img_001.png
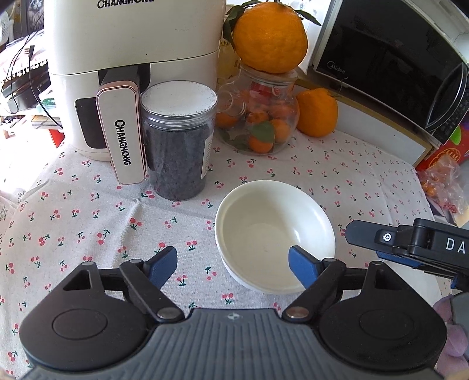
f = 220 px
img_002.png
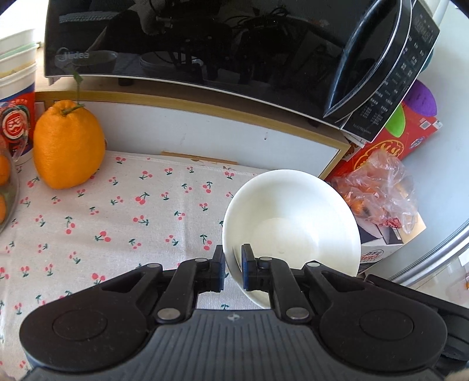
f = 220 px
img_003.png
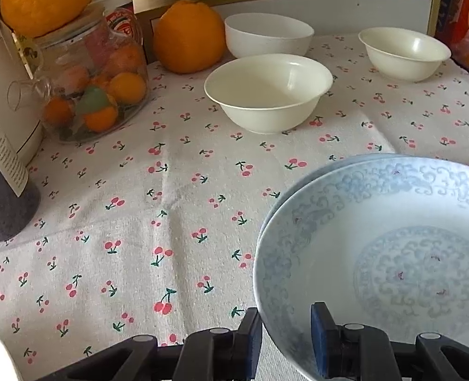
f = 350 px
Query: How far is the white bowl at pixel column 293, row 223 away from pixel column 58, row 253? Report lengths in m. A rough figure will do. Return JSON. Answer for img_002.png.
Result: {"answer_m": 0.23}
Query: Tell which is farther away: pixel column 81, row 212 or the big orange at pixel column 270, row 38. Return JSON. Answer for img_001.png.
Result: {"answer": "pixel column 81, row 212"}
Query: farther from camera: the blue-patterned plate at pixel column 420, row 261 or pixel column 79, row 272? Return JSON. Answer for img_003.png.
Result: {"answer": "pixel column 79, row 272"}
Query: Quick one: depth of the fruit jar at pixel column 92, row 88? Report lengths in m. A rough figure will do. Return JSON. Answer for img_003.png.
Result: {"answer_m": 0.33}
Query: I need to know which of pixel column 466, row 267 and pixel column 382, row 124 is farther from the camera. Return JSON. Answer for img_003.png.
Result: {"answer": "pixel column 382, row 124"}
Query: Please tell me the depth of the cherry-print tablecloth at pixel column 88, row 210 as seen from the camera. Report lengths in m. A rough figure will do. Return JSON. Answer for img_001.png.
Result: {"answer_m": 0.22}
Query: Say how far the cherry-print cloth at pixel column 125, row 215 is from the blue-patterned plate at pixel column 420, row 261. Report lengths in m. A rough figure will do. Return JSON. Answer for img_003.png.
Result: {"answer_m": 0.21}
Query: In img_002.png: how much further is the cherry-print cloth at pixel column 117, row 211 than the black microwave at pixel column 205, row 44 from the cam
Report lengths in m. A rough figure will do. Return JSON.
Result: {"answer_m": 0.05}
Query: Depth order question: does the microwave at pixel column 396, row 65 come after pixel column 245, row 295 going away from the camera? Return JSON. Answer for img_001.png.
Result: {"answer": true}
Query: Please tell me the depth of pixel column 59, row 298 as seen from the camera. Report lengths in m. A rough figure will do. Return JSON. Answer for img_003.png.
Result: {"answer_m": 0.22}
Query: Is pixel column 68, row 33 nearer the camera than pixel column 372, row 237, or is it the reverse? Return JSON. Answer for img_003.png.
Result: {"answer": "pixel column 372, row 237"}
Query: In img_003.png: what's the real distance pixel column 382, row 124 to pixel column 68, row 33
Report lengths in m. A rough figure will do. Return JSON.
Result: {"answer_m": 0.32}
